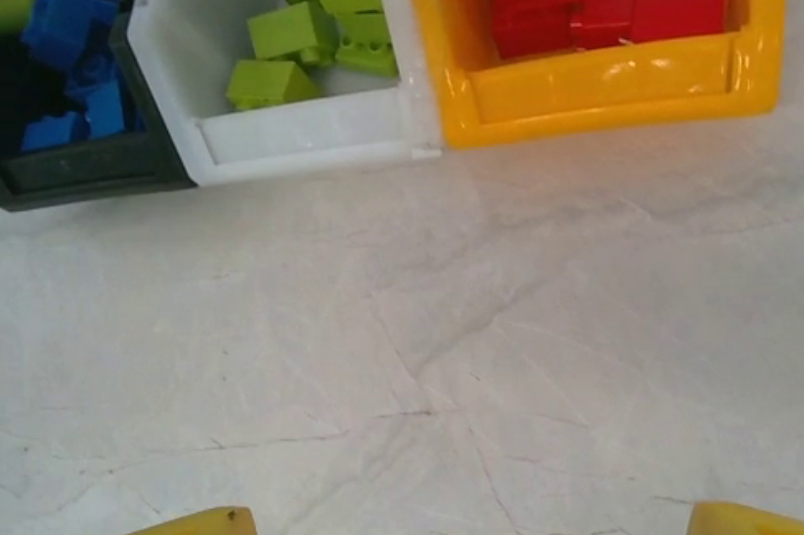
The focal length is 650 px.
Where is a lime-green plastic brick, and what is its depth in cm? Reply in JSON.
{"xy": [296, 32], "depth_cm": 29.3}
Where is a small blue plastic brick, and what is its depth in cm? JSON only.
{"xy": [55, 131], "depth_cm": 32.5}
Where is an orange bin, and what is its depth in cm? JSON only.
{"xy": [494, 101], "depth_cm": 23.8}
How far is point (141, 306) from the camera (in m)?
0.318
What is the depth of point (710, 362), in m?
0.228
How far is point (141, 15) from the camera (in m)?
0.260
